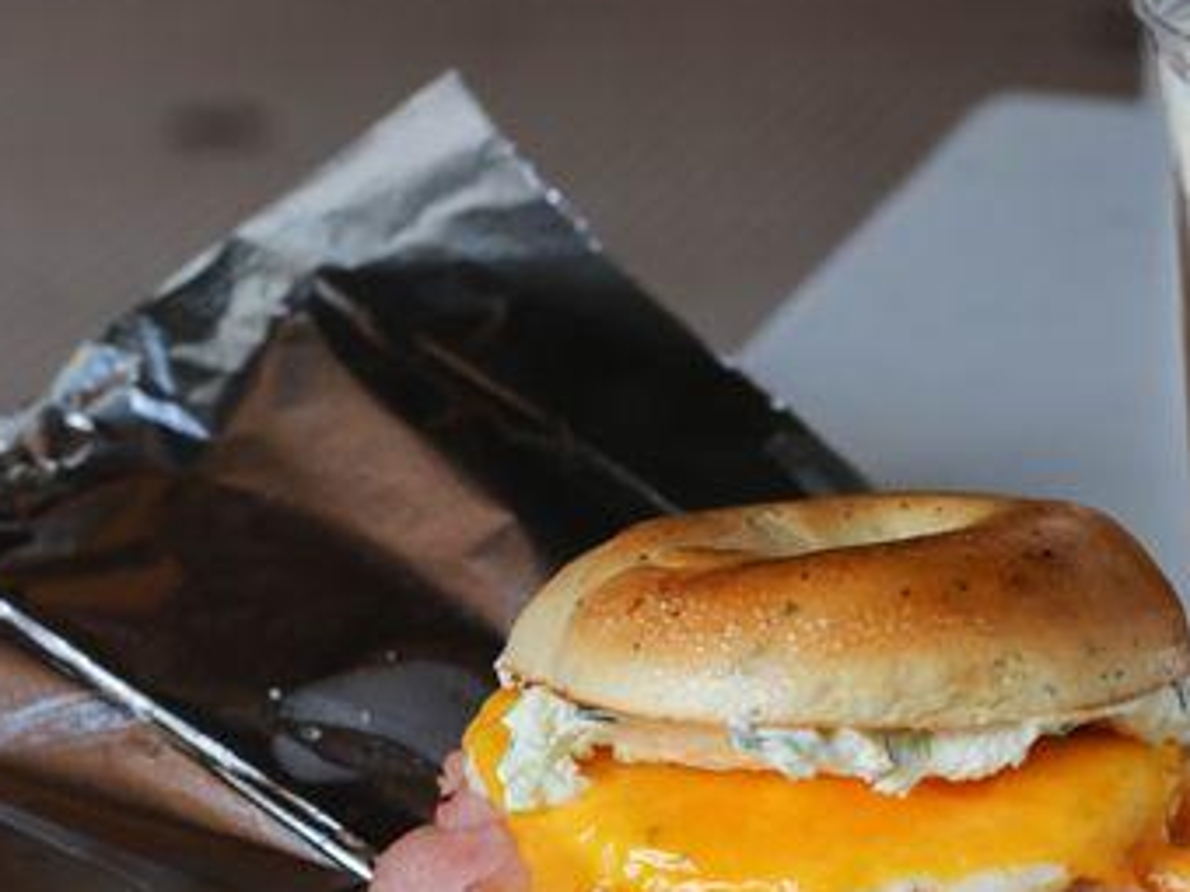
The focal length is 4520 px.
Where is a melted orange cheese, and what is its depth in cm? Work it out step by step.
Location: (831, 841)
Edge pixels: (530, 869), (1188, 813)
Apparent size = √((1188 − 530)² + (869 − 813)²) = 660 px
Physical size ≈ 9.4 cm
Depth = focal length × physical size ÷ apparent size = 4520 × 9.4 ÷ 660 = 64.4 cm
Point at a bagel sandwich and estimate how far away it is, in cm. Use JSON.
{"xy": [855, 802], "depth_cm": 64.2}
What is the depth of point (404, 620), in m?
0.788
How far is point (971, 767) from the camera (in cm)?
64.4
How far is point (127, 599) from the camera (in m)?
0.781
